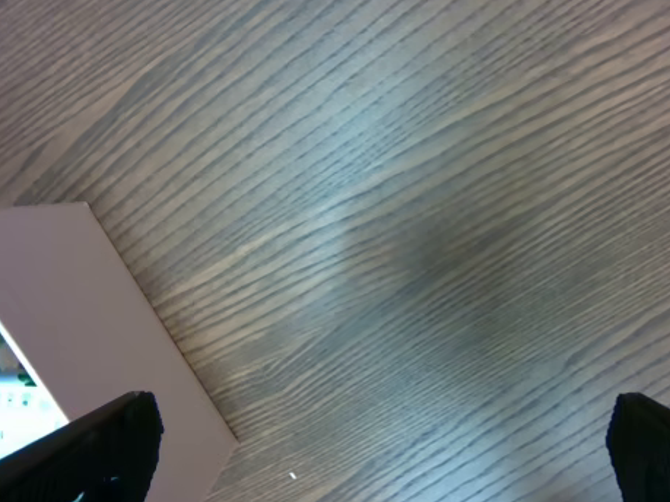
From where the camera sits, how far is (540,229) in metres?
0.276

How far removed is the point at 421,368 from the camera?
298mm

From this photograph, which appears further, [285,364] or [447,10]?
[285,364]

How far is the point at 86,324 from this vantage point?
25.7 cm

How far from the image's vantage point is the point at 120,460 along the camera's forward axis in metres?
0.086

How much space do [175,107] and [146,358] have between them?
150 mm

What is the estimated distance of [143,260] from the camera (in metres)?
0.312

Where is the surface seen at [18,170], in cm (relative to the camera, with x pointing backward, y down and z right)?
(-31.4, -5.1, -19.9)

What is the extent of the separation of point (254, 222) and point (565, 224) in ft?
0.622

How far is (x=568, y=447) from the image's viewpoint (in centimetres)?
29.3

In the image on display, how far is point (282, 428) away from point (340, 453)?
0.042 metres

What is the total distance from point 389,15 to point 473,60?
55 millimetres

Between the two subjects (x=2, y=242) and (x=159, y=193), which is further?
(x=159, y=193)

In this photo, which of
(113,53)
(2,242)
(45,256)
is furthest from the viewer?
(113,53)

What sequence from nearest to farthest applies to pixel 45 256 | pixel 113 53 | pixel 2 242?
1. pixel 2 242
2. pixel 45 256
3. pixel 113 53

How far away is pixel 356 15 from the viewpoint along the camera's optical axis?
272 mm

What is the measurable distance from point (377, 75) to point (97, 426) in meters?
0.244

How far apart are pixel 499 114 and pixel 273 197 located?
14.4 centimetres

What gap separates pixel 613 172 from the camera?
26.5 centimetres

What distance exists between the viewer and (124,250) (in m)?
0.313

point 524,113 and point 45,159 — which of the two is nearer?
point 524,113

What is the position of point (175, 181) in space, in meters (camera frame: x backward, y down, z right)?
(-0.302, -0.043, -0.097)

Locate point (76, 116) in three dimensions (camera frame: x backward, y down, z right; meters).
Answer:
(-0.304, -0.083, -0.158)
